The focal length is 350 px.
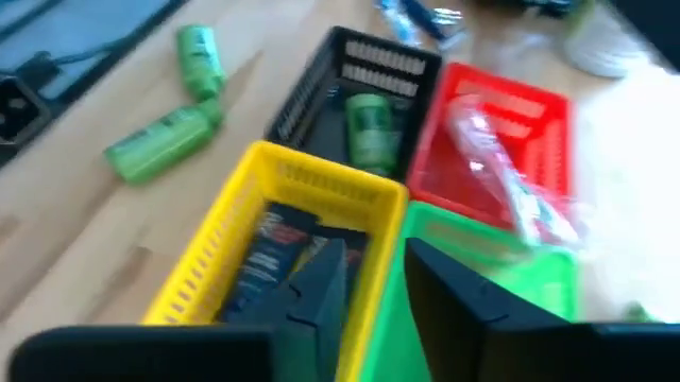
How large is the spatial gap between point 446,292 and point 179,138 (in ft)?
0.90

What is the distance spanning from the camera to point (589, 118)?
14.79 inches

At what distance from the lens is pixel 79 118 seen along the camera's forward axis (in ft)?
1.02

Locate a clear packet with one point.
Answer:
[499, 180]

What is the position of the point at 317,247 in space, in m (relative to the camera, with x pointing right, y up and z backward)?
(-0.022, -0.042, -0.256)

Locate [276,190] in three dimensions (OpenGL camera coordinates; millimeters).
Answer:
(-55, 0, -270)

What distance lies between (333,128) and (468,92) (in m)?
0.13

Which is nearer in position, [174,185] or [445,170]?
[174,185]

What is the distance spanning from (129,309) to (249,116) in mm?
190

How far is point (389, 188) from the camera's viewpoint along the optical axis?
23.6 cm

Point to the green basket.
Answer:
[478,266]

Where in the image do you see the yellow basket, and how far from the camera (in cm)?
(214, 266), 22.4 cm

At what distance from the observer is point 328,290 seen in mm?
70

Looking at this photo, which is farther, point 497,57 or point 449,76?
point 497,57

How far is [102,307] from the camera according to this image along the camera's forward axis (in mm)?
232

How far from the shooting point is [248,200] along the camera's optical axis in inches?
9.76

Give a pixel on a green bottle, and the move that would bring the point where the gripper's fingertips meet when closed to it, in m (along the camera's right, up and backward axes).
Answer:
(371, 127), offset (0.011, 0.074, -0.192)

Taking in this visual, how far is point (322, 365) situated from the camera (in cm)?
6.3

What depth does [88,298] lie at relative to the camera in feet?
0.77

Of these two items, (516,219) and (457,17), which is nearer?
(516,219)

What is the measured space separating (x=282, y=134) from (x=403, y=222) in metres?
0.12
